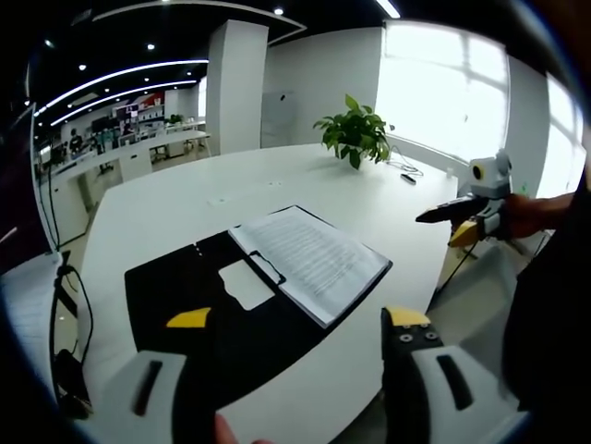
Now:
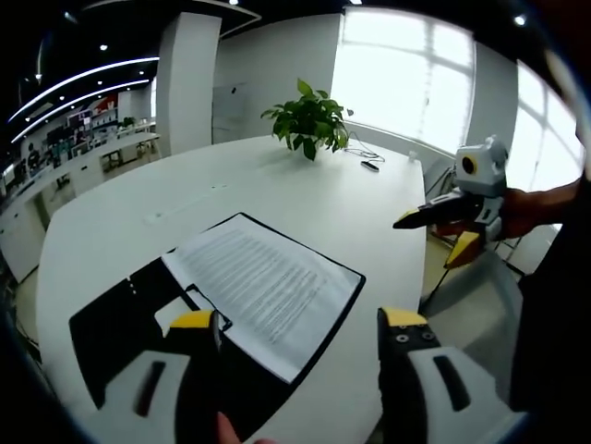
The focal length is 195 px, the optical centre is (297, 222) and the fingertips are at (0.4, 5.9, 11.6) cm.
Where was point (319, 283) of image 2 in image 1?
[355, 259]
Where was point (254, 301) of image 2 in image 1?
[304, 265]
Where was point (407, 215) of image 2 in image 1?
[427, 211]
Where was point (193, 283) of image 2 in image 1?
[256, 250]
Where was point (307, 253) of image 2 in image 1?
[347, 239]
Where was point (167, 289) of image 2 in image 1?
[231, 253]
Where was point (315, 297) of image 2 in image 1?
[351, 268]
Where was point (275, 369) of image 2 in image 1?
[316, 313]
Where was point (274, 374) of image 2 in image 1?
[314, 318]
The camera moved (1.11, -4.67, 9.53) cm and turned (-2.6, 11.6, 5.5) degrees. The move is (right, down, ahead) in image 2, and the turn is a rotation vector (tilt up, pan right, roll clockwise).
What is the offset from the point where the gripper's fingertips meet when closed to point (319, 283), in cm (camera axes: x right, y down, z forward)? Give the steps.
Match in image 1: (355, 259)
Lens distortion: small
With the camera's turn undone = (355, 259) rotated by (2.6, -11.6, -5.5) degrees = (316, 245)
Shift in y = 245 - 283 = -38 px
Pixels from centre = 245 - 222 = 23 px
Depth = (focal length * move down - pixels from centre * move ahead) / shift = (195 * (-4.67) - 23 * 9.53) / (-38) = (-910.65 - 219.19) / (-38) = -1129.84 / (-38) = 29.7 cm
Right of the camera ≈ 3.4 cm
Down from the camera ≈ 9.7 cm
Offset = (right, down, depth) - fingertips = (3.4, 9.7, 29.7) - (0.4, 5.9, 11.6) = (3.0, 3.8, 18.1) cm
Would closing now pinch that exact spot? no
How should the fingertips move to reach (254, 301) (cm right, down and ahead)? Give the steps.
Match in image 1: (304, 265)
Lens distortion: too large to triangulate
Depth ≈ 25.9 cm
Right of the camera ≈ -6.2 cm
Down from the camera ≈ 11.3 cm
Offset = (right, down, depth) - fingertips = (-6.2, 11.3, 25.9) - (0.4, 5.9, 11.6) = (-6.6, 5.4, 14.3) cm
Would closing now pinch that exact spot? no
